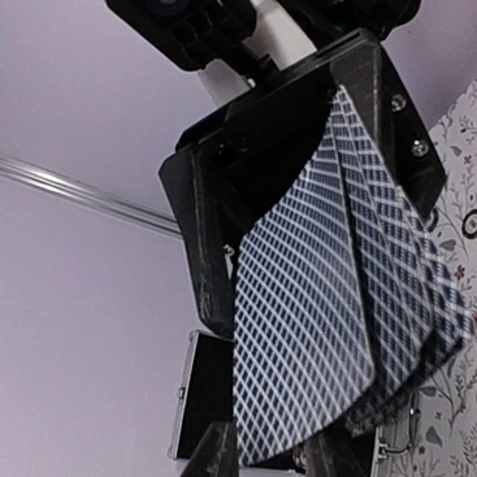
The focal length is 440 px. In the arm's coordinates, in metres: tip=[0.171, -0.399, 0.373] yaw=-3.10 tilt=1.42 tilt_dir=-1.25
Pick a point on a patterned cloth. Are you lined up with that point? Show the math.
Patterned cloth: at (350, 311)
Spot straight below the gripper: (294, 443)
Offset right in the picture ≈ 0.026 m
Offset up in the picture ≈ 0.024 m
Picture right, in the arm's axes = (cos(yaw), sin(yaw)) = (cos(-3.10), sin(-3.10)) = (-0.999, -0.042)
Picture up, in the arm's axes = (-sin(yaw), cos(yaw)) = (0.042, -0.999)
Move = offset right × picture right + offset up × picture up = 0.026 × (-0.999, -0.042) + 0.024 × (0.042, -0.999) = (-0.025, -0.025) m
New position = tip + move = (0.171, -0.399) + (-0.025, -0.025) = (0.146, -0.424) m
Distance to move = √((-0.025)² + (-0.025)²) = 0.035 m
Lined up (within 0.02 m)? 0.035 ≥ 0.02, so no
